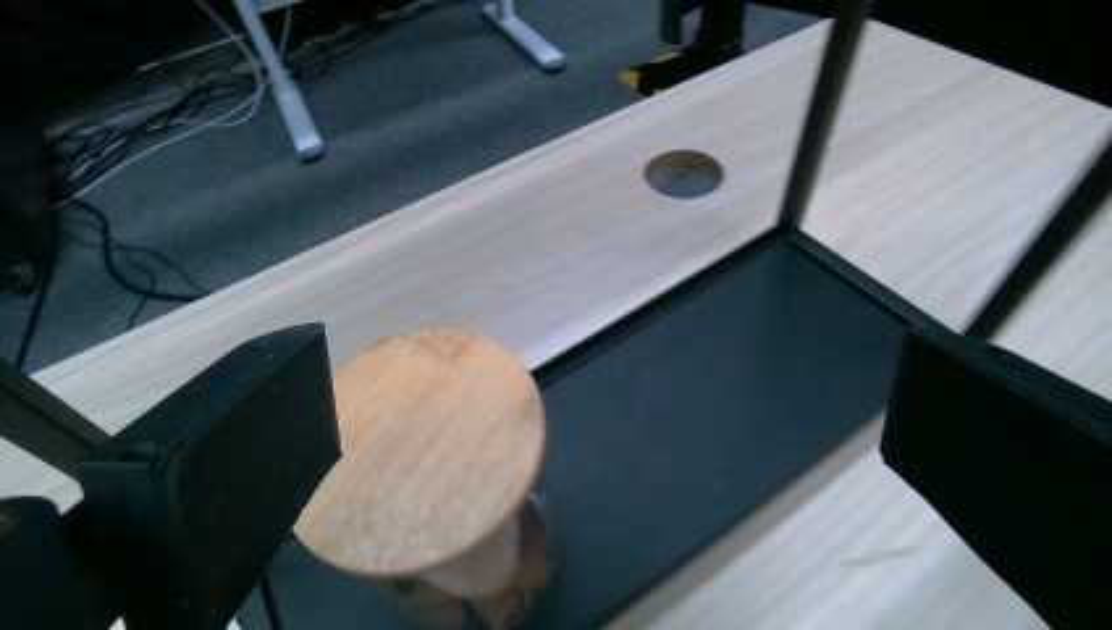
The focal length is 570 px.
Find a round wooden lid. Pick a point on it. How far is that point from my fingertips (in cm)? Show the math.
Where the fingertips would meet: pixel (604, 352), depth ≈ 11.4 cm
Round wooden lid: pixel (431, 479), depth ≈ 13.4 cm
Forward = object depth - fingertip depth = 13.4 - 11.4 = 2.0 cm
Right of the fingertips ≈ -3.9 cm
Down from the fingertips ≈ 3.1 cm
Straight-line distance = √(forward² + right² + down²) = √(2.0² + (-3.9)² + 3.1²) = 5.4 cm
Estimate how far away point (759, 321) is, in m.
0.26
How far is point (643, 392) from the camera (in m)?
0.24
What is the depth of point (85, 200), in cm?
150.5
